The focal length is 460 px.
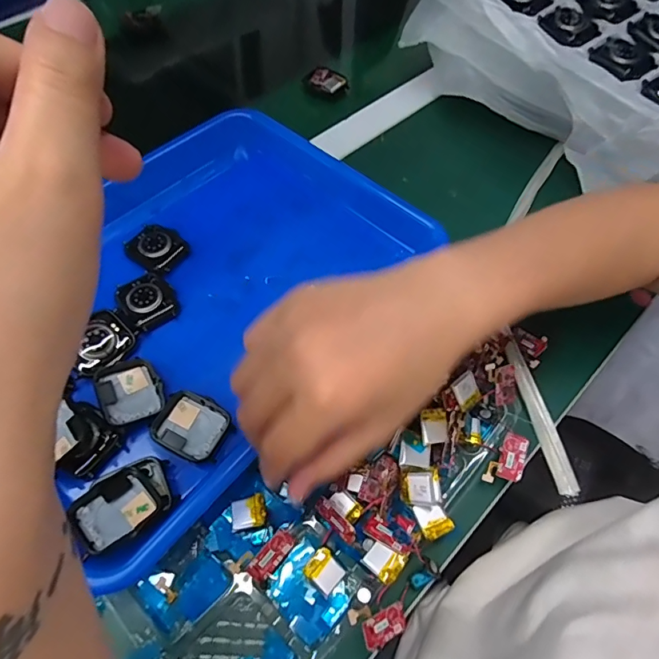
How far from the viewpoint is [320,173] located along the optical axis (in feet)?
1.307

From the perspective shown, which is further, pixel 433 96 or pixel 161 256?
pixel 433 96

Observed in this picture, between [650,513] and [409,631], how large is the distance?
0.237 meters

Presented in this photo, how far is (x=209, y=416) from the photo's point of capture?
0.959 ft

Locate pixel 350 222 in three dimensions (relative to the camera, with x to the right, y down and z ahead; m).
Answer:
(0.018, -0.091, 0.390)

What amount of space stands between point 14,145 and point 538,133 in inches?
19.10

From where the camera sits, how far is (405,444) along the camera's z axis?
276 millimetres

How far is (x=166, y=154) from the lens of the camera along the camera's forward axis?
0.404 m

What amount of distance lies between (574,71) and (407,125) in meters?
0.206

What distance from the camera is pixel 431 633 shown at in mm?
320

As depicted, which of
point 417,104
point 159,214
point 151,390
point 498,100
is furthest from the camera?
point 417,104

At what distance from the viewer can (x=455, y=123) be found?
50.5cm

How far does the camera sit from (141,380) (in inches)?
11.97

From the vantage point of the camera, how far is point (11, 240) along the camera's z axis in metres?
0.092

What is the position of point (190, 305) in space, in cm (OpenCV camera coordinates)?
(-10.2, -1.8, 33.5)

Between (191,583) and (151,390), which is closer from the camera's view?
(191,583)

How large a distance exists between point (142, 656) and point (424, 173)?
54.8cm

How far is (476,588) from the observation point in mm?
350

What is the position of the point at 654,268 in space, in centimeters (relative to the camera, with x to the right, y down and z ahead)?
(20.0, -3.8, 28.2)

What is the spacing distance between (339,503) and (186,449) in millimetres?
98

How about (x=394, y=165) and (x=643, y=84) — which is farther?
(x=394, y=165)

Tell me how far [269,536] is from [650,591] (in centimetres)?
19.2

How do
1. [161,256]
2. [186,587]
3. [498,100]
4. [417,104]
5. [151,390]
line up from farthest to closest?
[417,104] > [498,100] > [161,256] > [151,390] > [186,587]
